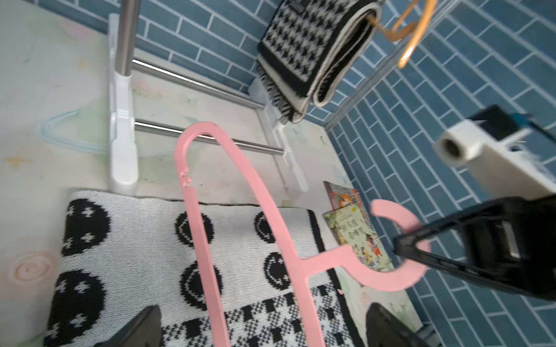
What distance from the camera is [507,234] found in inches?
6.34

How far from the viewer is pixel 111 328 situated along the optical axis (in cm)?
19.2

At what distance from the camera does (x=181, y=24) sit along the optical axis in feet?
1.68

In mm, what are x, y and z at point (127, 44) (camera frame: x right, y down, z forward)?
(-223, -178, 310)

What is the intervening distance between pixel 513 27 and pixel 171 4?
815 millimetres

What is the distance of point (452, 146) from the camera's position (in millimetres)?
206

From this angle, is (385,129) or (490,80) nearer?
(490,80)

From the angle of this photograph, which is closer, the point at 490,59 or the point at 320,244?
the point at 320,244

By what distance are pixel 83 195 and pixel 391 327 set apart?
1.042 ft

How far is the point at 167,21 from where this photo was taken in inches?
19.52

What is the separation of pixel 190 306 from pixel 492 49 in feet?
2.87

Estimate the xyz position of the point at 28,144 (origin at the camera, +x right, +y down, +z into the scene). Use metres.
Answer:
(-0.322, -0.036, 0.253)

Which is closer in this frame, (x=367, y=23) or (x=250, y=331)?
(x=250, y=331)

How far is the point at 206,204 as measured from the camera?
355mm

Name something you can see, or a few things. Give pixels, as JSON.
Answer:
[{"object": "pink hanger", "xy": [297, 262]}]

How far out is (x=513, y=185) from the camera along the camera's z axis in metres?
0.18

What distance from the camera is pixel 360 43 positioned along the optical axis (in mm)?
403

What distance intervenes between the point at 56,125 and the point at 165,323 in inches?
11.83
